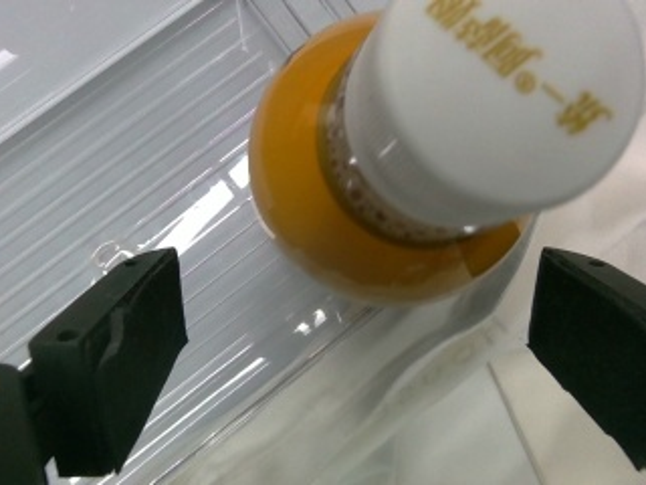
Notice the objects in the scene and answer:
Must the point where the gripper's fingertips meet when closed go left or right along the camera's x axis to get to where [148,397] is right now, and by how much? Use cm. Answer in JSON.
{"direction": "left", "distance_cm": 3.9}

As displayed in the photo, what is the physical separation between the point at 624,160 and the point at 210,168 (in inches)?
6.74

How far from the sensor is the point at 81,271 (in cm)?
20.2

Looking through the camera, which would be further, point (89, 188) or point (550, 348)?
point (89, 188)

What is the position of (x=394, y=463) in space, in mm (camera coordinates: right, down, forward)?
(35, 110, 217)

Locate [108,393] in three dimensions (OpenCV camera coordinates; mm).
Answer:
(-33, 23, 66)

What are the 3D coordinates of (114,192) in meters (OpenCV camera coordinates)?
(-0.098, -0.023, 0.203)

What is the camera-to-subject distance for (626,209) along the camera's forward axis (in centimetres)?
14.7

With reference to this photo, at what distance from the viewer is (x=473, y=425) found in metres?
0.222

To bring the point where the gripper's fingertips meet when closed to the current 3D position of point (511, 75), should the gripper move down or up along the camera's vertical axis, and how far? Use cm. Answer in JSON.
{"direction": "up", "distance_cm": 2.9}

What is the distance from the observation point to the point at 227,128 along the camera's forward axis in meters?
0.210

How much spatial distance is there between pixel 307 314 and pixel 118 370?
0.481 feet

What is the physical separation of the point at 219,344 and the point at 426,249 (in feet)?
0.473

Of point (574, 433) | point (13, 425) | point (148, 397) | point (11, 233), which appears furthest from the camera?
point (574, 433)

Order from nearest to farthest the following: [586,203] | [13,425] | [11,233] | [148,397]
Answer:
[13,425], [148,397], [586,203], [11,233]

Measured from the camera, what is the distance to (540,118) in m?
0.058

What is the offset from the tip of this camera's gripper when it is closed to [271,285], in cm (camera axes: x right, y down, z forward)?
(-3.2, 1.3, 9.7)

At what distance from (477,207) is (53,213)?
20.2cm

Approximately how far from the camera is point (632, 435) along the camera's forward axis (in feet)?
0.236

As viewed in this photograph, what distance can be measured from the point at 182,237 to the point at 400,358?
12.5 centimetres

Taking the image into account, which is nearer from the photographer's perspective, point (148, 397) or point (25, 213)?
point (148, 397)

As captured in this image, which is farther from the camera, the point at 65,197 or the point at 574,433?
the point at 574,433

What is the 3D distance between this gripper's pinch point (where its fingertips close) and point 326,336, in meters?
0.107

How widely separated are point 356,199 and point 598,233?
9.7 centimetres

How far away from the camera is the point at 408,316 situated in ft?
0.446

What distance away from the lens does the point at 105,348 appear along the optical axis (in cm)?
6.8

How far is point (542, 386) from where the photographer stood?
0.737 ft
